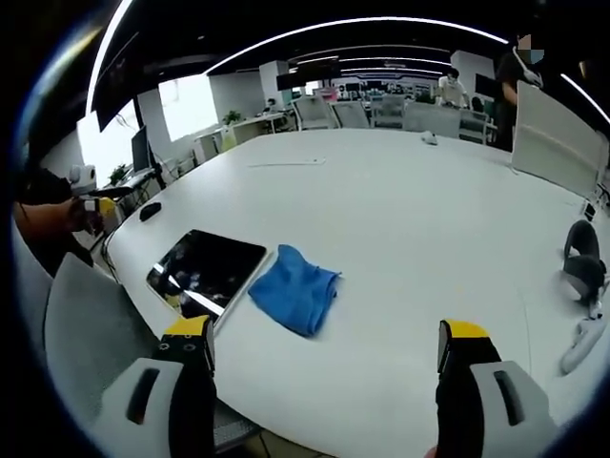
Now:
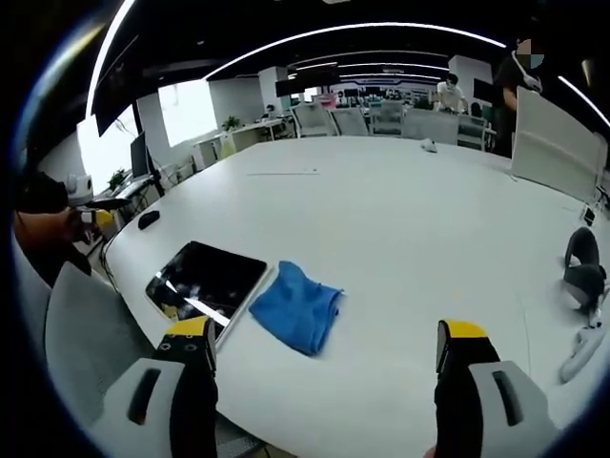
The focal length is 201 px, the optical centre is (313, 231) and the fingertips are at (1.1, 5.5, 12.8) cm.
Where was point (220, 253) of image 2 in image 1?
[221, 240]
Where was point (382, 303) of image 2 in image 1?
[380, 287]
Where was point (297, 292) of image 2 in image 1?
[296, 275]
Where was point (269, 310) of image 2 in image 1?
[268, 293]
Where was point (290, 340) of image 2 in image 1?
[287, 322]
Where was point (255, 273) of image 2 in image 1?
[255, 258]
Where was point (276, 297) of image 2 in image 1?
[275, 279]
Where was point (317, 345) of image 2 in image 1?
[314, 326]
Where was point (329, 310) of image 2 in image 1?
[327, 292]
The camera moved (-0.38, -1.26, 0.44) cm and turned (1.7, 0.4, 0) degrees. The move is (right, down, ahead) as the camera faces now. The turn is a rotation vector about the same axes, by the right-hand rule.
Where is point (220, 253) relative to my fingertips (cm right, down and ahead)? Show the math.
Match in image 1: (221, 240)
Lens distortion: small
Without the rotation = (221, 240) rotated by (-1.7, -0.4, 0) degrees = (219, 246)
Parallax in y = 246 - 253 = -7 px, too small to triangulate
Depth by eye ≈ 32.8 cm
Right of the camera ≈ -16.6 cm
Down from the camera ≈ 3.9 cm
Offset = (right, down, depth) - fingertips = (-16.6, 3.9, 32.8) - (1.1, 5.5, 12.8) = (-17.7, -1.6, 20.0) cm
Between the fingers? no
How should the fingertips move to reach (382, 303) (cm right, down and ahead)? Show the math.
Match in image 1: (380, 287)
Lens distortion: too large to triangulate
Depth by eye ≈ 21.9 cm
Right of the camera ≈ 8.2 cm
Down from the camera ≈ 8.6 cm
Offset = (right, down, depth) - fingertips = (8.2, 8.6, 21.9) - (1.1, 5.5, 12.8) = (7.1, 3.1, 9.1) cm
Between the fingers? no
